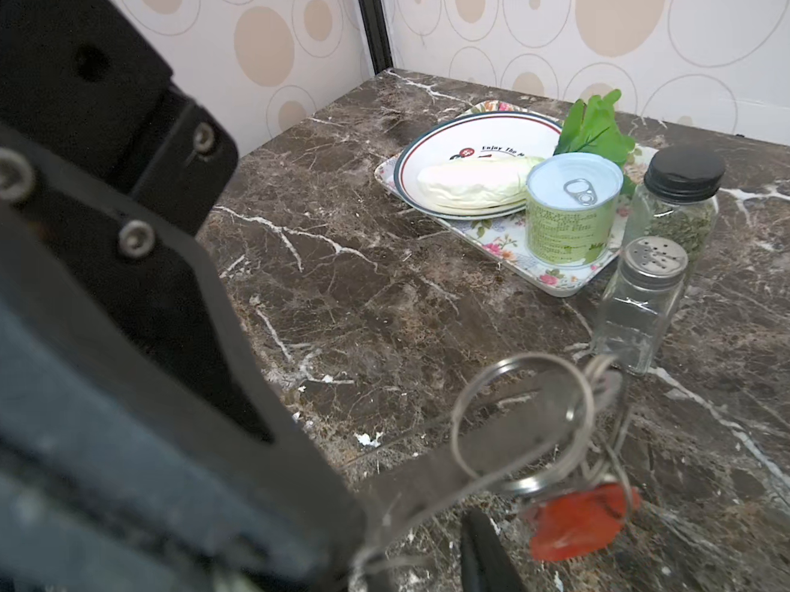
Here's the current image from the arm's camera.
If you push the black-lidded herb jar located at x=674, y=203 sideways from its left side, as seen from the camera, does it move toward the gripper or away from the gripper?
Away from the gripper
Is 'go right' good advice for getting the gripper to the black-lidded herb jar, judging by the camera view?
Yes
